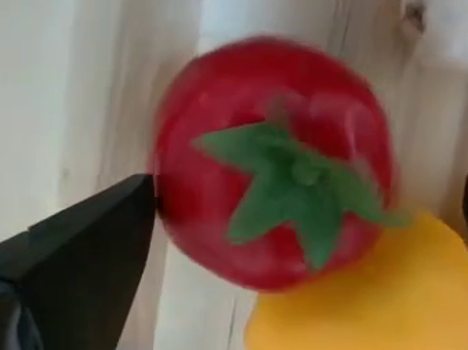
The depth of the red tomato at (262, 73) is 4.0 inches.
Before approaching the red tomato, the arm must first move 0.5 inches left and 1.2 inches up.
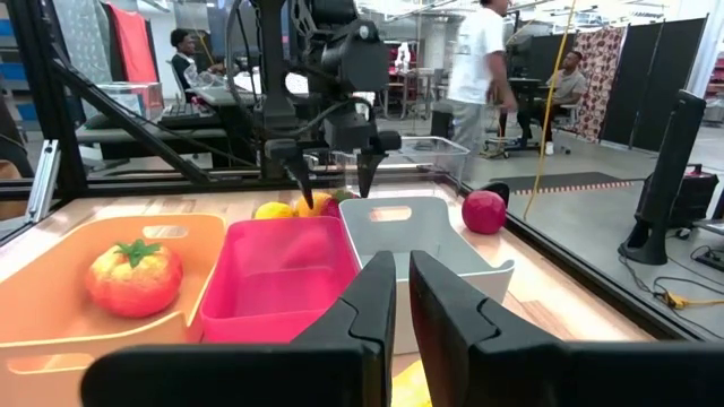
The depth of the orange tub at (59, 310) is 12.7 inches.
Before approaching the orange tub, the arm must first move 11.1 inches left and 5.6 inches down.
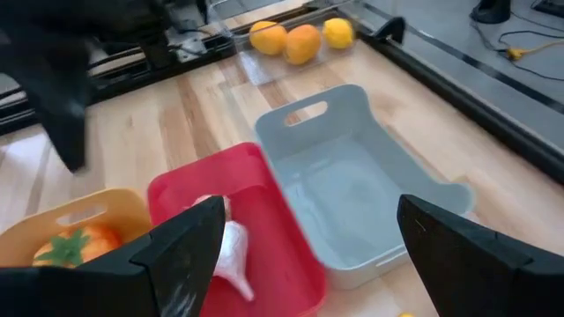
The depth of the red basket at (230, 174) is 13.1 inches.
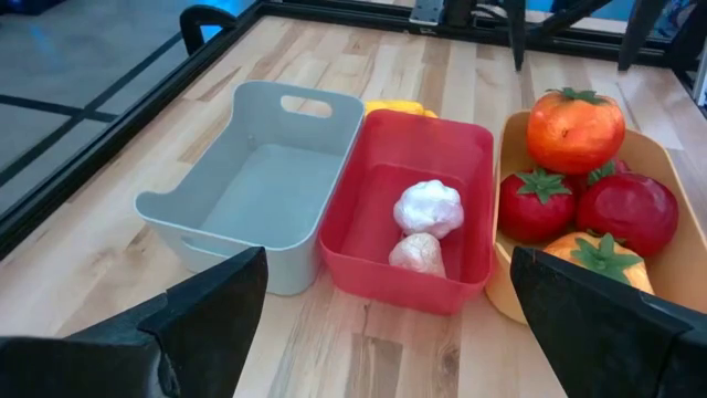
The depth of the red tomato at (626, 210) is 10.4 inches.
